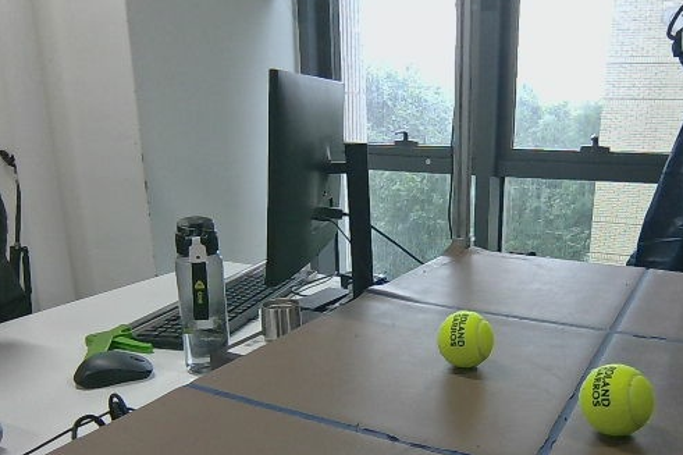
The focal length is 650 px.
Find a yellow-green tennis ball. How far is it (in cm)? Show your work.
Pixel: (618, 394)
Edges: (580, 399), (653, 399)
Size in the image = 653 - 580 = 73 px
Real size: about 6.6 cm
Distance from the camera = focal length * real size / size in the image = 650 * 6.6 / 73 = 58.8 cm
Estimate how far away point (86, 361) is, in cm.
99.3
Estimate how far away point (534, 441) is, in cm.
61.7
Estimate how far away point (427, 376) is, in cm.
76.6
